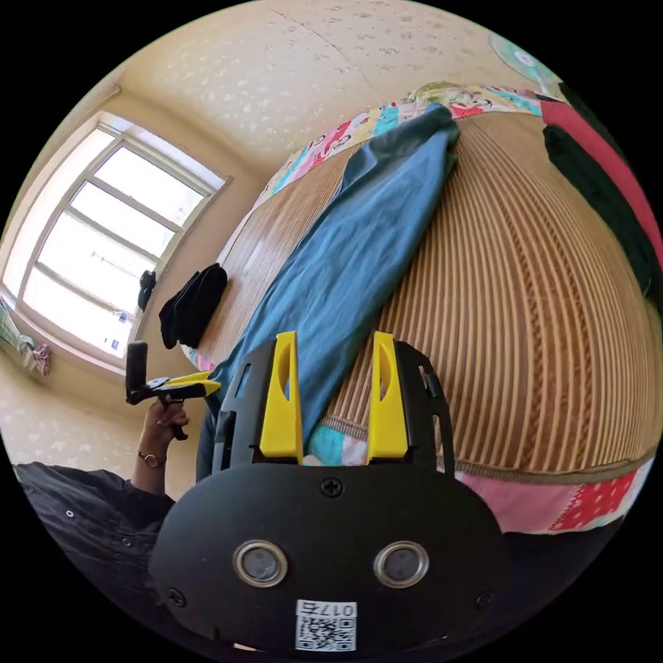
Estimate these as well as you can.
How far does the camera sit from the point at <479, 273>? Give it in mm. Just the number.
144

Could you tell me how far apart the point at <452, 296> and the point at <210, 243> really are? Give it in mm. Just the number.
1464

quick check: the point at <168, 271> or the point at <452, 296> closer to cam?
point at <452, 296>

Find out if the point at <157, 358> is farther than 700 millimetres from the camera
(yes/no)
Yes

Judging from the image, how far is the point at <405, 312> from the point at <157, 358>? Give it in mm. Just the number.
1447

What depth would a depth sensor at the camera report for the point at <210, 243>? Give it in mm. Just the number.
1088

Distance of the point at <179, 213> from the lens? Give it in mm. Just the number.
1015

